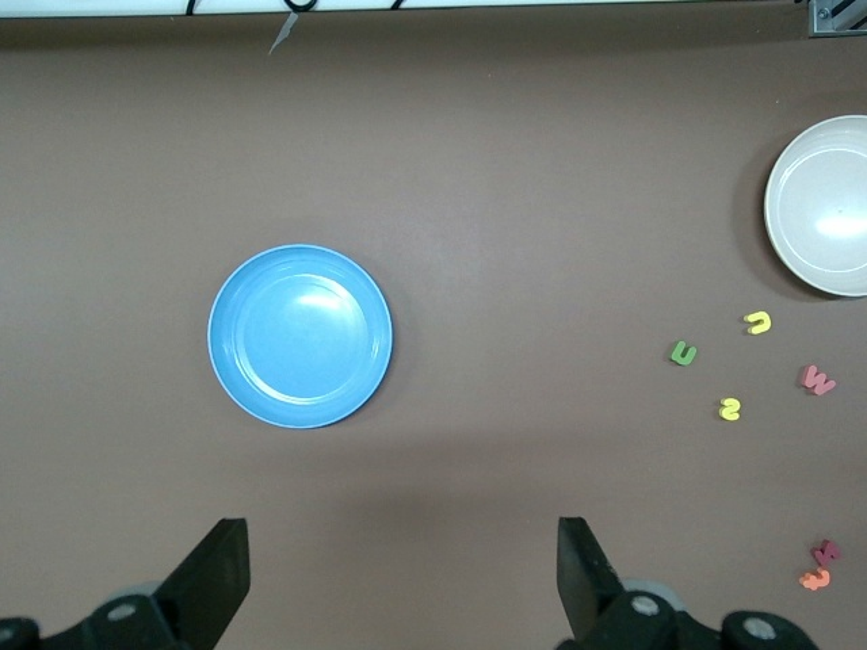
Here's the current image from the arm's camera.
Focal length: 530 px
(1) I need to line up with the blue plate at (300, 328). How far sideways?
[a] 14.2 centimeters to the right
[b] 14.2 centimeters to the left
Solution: [b] 14.2 centimeters to the left
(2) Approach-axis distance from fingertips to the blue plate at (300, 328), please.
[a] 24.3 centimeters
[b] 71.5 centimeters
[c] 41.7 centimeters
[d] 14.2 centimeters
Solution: [c] 41.7 centimeters
